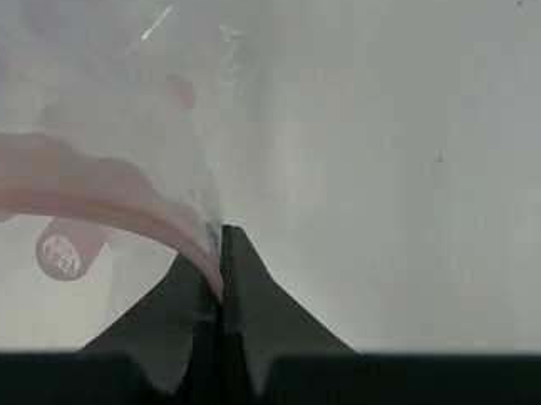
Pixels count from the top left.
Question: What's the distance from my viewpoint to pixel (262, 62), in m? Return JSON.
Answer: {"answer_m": 0.45}

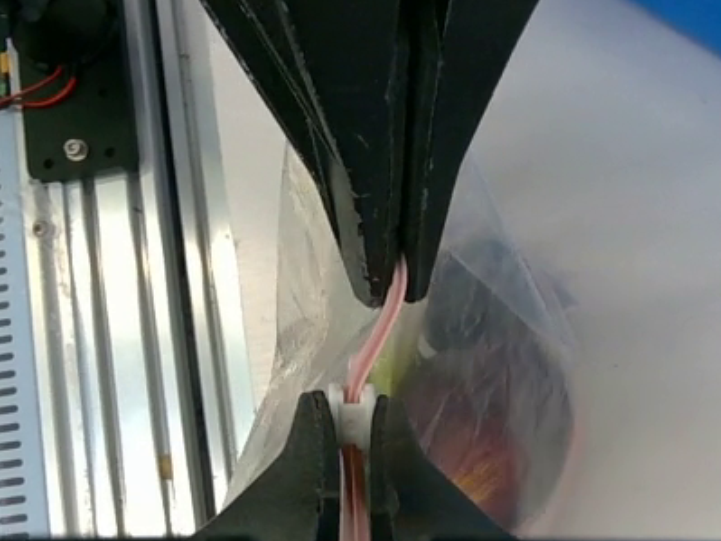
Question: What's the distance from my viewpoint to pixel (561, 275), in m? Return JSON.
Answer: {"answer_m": 0.42}

